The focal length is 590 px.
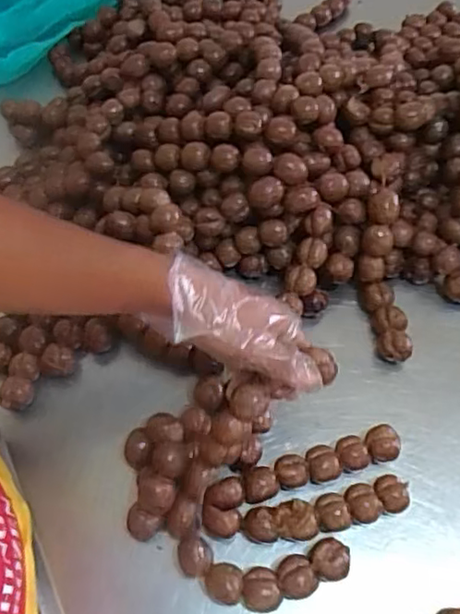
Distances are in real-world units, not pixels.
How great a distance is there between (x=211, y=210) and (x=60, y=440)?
12.81 inches

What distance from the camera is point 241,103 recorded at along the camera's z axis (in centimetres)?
72.3

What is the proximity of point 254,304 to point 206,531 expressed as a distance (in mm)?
242

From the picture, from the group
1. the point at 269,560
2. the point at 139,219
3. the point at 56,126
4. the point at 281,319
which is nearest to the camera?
the point at 281,319

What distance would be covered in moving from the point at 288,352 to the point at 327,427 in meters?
0.17

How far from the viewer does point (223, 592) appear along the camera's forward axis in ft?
1.82

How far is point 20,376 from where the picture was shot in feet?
2.15

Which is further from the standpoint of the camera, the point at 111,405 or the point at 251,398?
the point at 111,405

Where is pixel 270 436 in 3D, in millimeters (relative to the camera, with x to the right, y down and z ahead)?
(41, 136, 653)

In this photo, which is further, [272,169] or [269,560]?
[272,169]

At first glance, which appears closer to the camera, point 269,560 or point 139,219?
point 269,560

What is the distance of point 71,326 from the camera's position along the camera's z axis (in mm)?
681

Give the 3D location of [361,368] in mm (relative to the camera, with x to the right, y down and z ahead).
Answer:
(149, 68, 698)

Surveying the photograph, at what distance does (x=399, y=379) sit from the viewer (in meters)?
0.70

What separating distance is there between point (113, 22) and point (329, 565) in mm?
827

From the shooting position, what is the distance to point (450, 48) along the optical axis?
877 millimetres

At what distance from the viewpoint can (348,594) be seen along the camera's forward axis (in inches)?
23.31

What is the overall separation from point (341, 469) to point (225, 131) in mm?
401

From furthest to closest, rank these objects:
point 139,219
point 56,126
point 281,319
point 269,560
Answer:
point 56,126
point 139,219
point 269,560
point 281,319

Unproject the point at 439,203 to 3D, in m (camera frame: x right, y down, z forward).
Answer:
(0.272, -0.137, 0.782)

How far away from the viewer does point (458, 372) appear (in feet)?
2.33

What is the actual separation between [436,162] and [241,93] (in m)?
0.29

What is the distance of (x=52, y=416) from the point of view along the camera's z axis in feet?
2.29
